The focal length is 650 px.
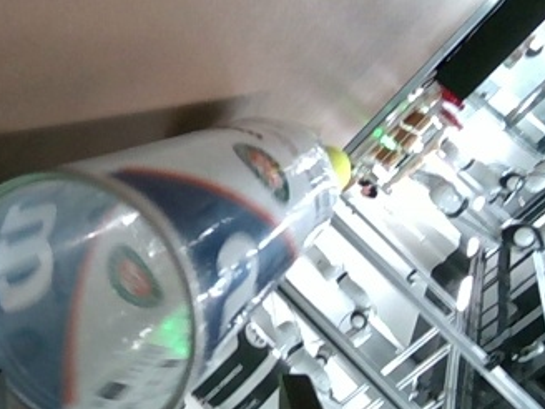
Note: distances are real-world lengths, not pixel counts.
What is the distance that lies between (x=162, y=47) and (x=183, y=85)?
0.04 m

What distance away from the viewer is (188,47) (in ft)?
0.65

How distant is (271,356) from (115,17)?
29.74 inches

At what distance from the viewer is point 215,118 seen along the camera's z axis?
0.30 meters

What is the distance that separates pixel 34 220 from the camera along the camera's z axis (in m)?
0.17

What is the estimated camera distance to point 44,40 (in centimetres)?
12.7

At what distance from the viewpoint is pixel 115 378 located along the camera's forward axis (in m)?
0.18

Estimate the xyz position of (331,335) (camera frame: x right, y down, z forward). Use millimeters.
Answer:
(130, 297, 1518)

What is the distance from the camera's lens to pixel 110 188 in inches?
5.93

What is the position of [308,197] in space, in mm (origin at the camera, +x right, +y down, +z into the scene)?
(12, -3, 242)

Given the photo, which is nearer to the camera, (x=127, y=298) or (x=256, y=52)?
(x=127, y=298)

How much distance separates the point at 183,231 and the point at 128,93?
56mm

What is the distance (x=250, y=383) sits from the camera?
0.84 m

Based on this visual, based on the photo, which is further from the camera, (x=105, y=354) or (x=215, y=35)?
(x=215, y=35)

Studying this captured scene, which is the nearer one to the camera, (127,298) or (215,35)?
(127,298)

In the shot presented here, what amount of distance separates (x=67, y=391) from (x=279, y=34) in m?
0.17

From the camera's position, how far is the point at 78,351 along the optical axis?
17.6 cm

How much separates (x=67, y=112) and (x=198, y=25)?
52 mm

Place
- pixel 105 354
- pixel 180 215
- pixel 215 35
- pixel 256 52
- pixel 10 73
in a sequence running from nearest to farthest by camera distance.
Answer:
1. pixel 10 73
2. pixel 180 215
3. pixel 105 354
4. pixel 215 35
5. pixel 256 52

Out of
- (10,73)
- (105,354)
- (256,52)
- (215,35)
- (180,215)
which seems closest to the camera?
(10,73)

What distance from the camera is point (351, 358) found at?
150.9cm

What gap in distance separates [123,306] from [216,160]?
0.168 ft

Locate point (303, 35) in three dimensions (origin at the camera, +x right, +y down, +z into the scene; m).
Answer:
(0.014, -0.081, 0.313)
